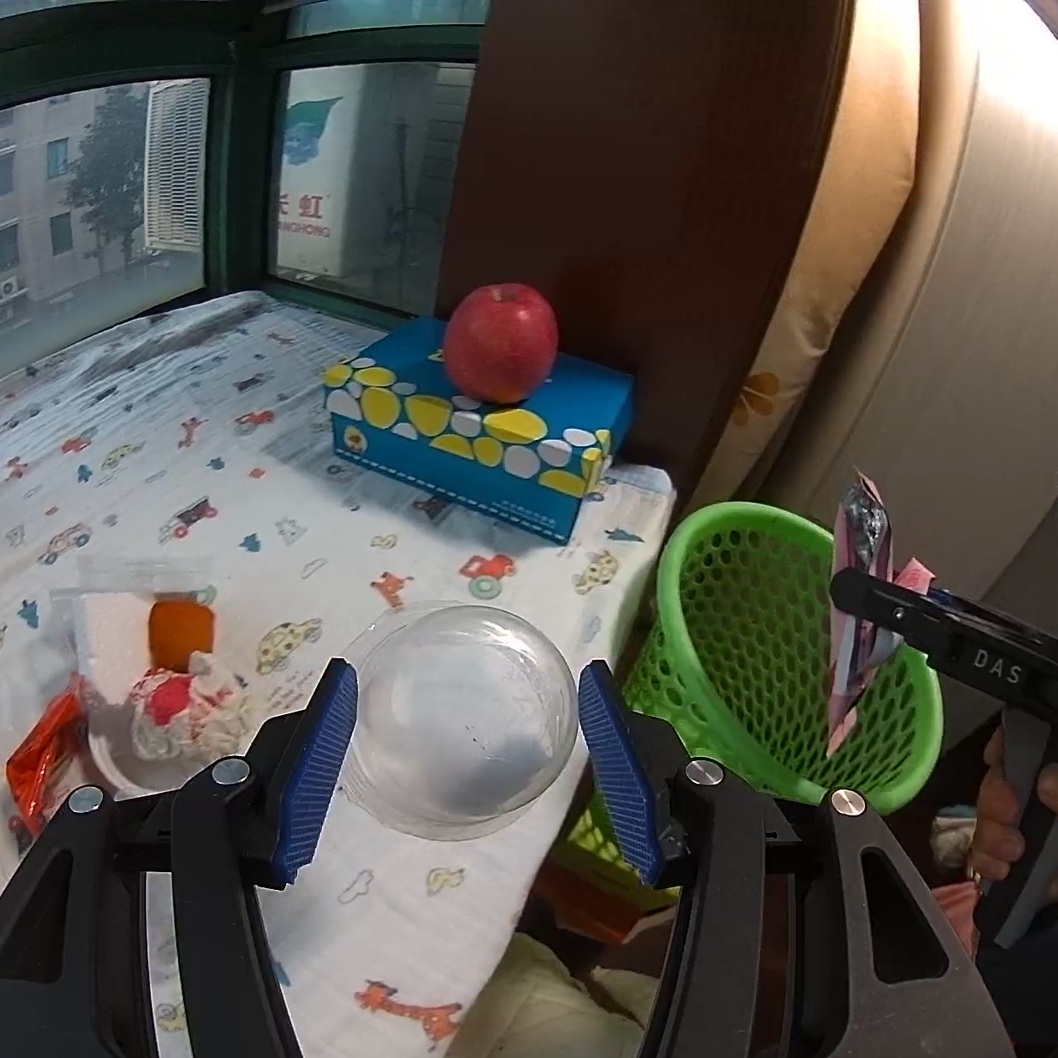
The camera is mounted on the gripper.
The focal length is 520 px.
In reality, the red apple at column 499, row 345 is 8.1 cm wide.
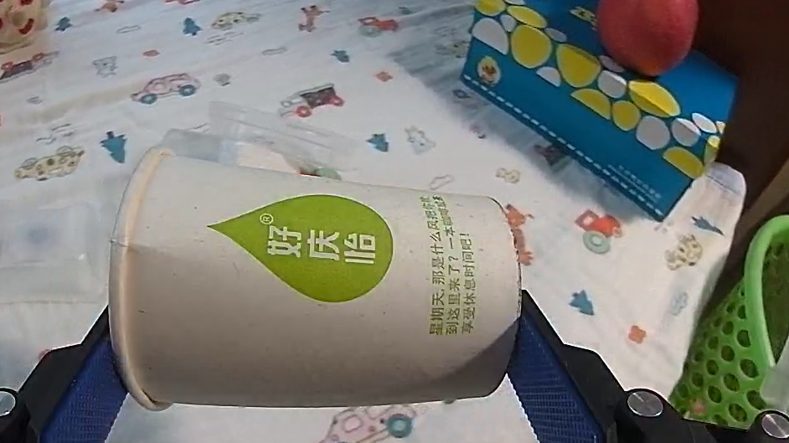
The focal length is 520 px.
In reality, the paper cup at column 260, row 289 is 5.0 cm wide.
